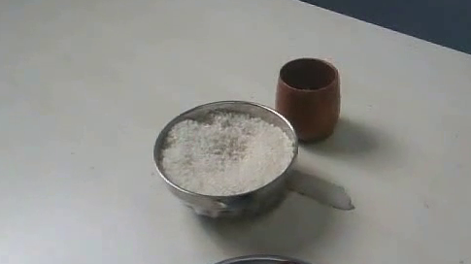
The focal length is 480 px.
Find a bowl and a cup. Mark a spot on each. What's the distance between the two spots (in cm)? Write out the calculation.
Bowl: at (249, 203), depth: about 43.2 cm
Cup: at (307, 100), depth: about 50.6 cm
Offset in the image plane: about 11.7 cm
Depth offset = 50.6 - 43.2 = 7.4 cm
Total distance = sqrt(offset in the image plane^2 + depth offset^2) = sqrt(11.7^2 + 7.4^2) = 13.8 cm
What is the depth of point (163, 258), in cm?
44.6
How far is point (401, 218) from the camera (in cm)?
48.1
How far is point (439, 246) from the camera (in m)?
0.458
